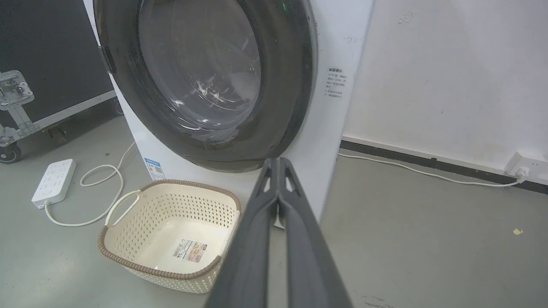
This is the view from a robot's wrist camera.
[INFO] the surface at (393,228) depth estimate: 0.661 m
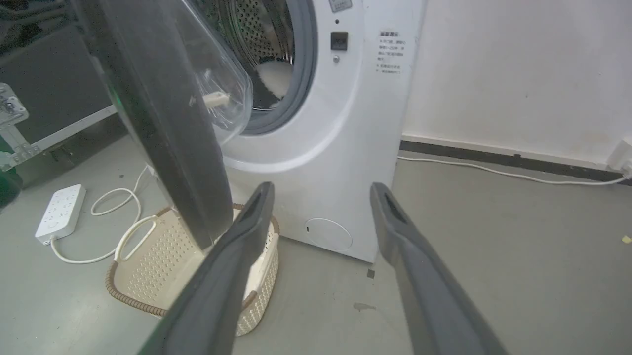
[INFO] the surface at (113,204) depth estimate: 0.808 m
